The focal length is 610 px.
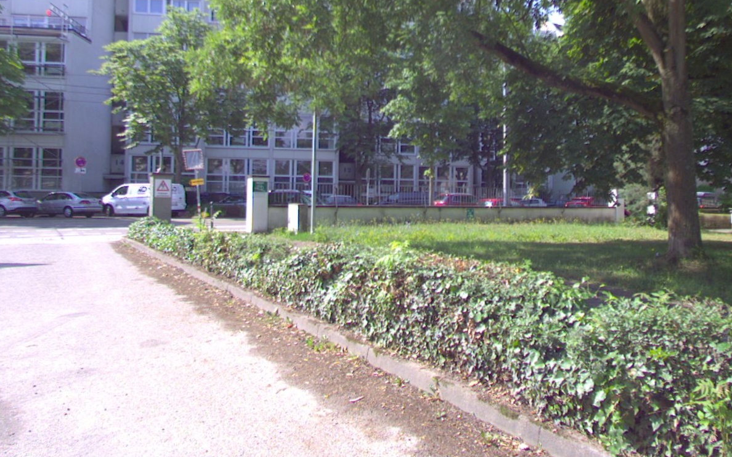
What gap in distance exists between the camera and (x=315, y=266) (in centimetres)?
693

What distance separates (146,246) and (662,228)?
55.3 feet

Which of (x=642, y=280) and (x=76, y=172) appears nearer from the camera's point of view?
(x=642, y=280)

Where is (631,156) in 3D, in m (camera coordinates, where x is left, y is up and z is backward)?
(-5.89, 1.54, -13.23)

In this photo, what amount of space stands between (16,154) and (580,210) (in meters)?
35.6

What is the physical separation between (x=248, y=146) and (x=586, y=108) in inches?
1569

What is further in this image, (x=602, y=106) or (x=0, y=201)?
(x=0, y=201)

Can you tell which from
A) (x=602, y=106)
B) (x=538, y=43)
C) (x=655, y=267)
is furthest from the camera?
(x=602, y=106)

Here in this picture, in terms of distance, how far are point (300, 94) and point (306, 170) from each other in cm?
3725

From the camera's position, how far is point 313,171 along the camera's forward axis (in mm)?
45117

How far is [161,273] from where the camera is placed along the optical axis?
34.5 feet

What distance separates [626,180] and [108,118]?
43.6 meters

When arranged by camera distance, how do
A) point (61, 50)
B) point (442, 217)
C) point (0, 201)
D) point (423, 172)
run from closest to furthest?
point (442, 217)
point (0, 201)
point (61, 50)
point (423, 172)

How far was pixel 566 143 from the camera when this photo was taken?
47.6 ft

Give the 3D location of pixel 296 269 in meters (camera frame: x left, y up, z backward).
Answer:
(0.82, -0.46, -7.44)

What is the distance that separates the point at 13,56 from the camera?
109ft

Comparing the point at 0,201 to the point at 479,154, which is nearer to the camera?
the point at 0,201

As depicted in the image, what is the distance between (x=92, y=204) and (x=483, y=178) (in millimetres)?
38412

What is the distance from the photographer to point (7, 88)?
106ft

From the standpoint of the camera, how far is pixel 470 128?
27914mm

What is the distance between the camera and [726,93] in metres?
8.96

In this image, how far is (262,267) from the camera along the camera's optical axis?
27.5ft

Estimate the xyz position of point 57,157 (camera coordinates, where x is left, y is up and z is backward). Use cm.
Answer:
(2371, 538, -4855)
